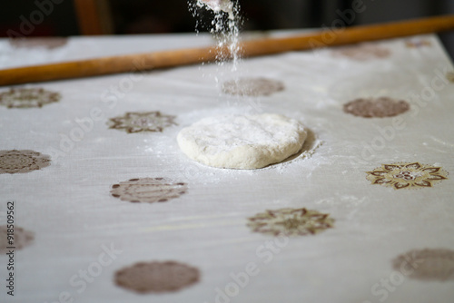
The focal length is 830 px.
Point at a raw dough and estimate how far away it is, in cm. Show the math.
Position in the image: (242, 141)
Edge pixels: (178, 143), (305, 137)
Size in pixels = √((305 - 178)² + (143 - 137)²) = 127 px
Physical size ≈ 17.5 cm
Distance = focal length × physical size / size in pixels = 830 × 17.5 / 127 = 114.4 cm
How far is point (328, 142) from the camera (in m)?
1.184
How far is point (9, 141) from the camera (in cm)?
118.8
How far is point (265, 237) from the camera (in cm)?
96.2
